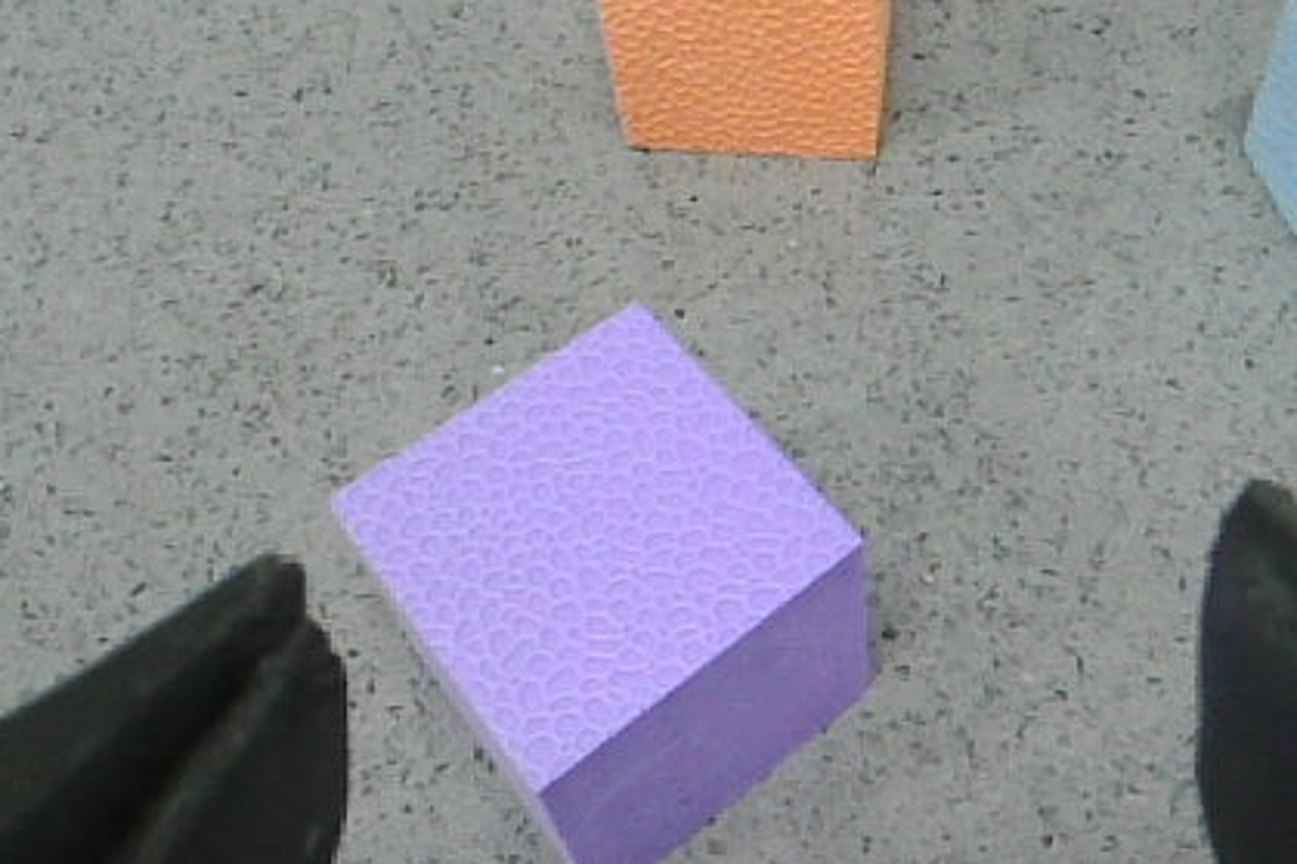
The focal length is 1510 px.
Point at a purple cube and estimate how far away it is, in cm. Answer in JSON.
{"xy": [626, 586], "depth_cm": 22.5}
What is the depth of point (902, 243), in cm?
33.6
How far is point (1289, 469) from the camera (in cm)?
30.0
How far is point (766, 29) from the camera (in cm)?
31.8
